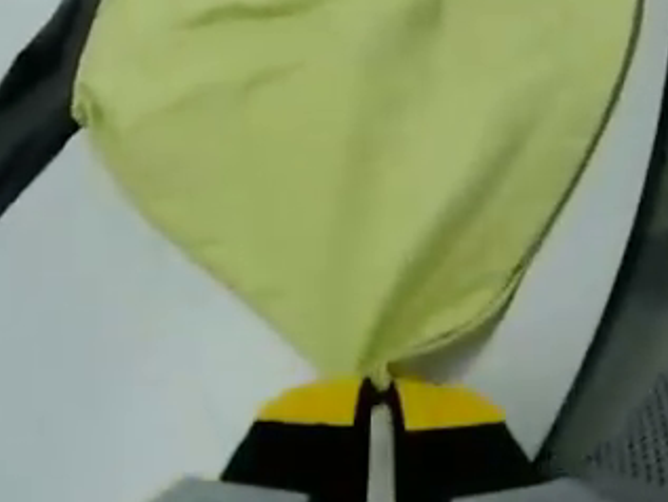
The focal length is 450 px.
Operator: Please tell me the depth of the spot at x=416, y=427 as seen from the camera.
Robot: 9.3 centimeters
Operator: Estimate depth: the garment @ x=355, y=98.
Robot: 19.0 centimeters
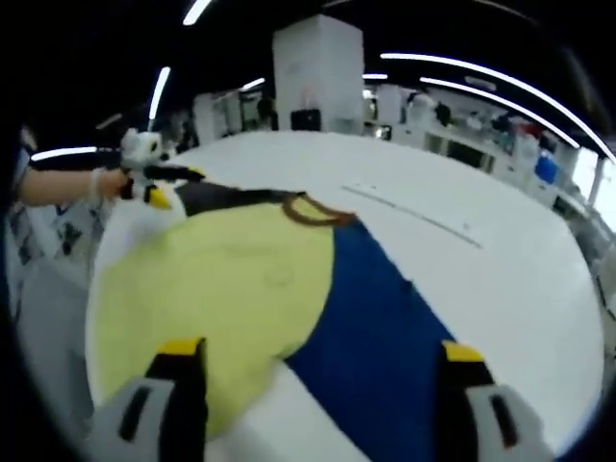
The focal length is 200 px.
Operator: Please tell me the depth of the black sleeve @ x=227, y=199 as seen from the camera.
Robot: 38.8 centimeters
Operator: Estimate depth: the panel @ x=415, y=216.
Robot: 31.5 centimeters
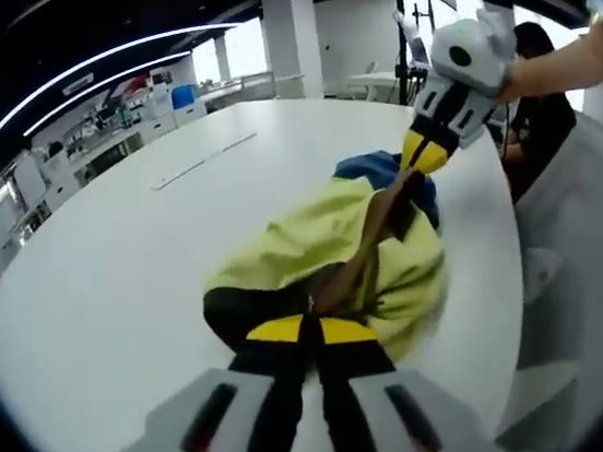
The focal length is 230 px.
Operator: Please tell me the depth of the garment @ x=320, y=237 as seen from the camera.
Robot: 16.1 centimeters
Operator: Estimate depth: the spot at x=315, y=26.
Robot: 340.0 centimeters
